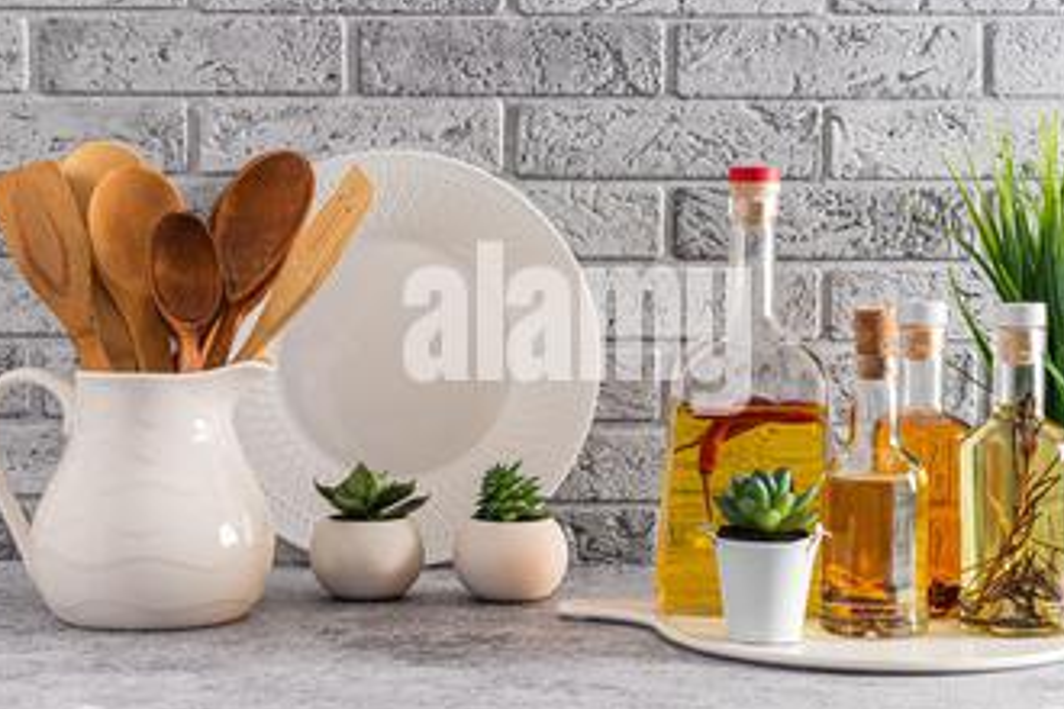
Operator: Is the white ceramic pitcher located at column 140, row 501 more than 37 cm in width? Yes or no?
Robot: no
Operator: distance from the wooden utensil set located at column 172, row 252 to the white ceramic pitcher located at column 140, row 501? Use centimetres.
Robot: 16.6 cm
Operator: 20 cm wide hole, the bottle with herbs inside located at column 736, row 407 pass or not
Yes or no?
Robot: yes
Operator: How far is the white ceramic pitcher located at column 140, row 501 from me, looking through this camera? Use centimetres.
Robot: 173.0 cm
